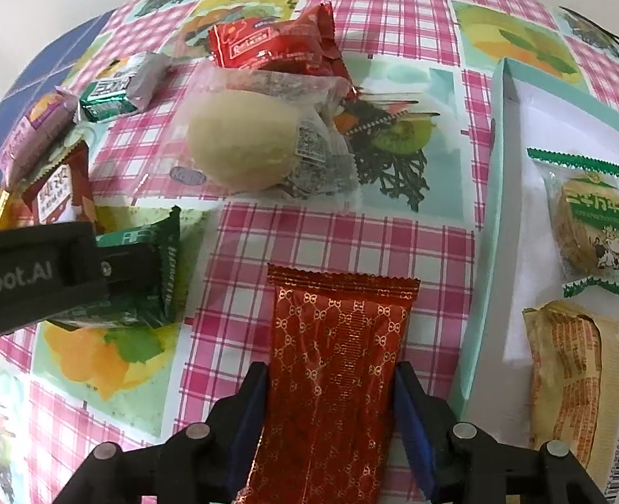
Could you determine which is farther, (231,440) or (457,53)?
(457,53)

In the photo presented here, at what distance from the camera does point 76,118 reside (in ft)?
0.643

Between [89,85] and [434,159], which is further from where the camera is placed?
[89,85]

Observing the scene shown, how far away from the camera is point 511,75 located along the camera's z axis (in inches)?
5.90

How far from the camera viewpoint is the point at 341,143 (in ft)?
0.489

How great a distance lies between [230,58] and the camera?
159 millimetres

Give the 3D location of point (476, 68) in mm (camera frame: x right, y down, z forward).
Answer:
(111, -130, 176)

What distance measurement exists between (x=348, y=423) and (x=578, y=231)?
0.428 feet

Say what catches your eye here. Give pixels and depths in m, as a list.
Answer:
- long patterned packet [332,387]: 0.109 m
- tray [484,282]: 0.109 m
- larger wrapped cake [579,382]: 0.072 m
- round biscuit pack [589,224]: 0.108 m
- Kiss packet [269,45]: 0.145 m

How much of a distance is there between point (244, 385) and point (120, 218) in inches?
5.14

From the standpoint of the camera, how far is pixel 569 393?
2.92 inches

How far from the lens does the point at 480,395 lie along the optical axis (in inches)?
4.34

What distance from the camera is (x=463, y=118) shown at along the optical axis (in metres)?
0.163

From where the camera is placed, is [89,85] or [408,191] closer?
[408,191]

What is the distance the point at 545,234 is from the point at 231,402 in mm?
157

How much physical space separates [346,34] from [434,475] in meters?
0.255

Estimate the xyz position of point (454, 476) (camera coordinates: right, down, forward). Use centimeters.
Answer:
(3.5, 5.3, 5.8)

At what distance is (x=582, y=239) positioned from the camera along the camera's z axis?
4.24 inches
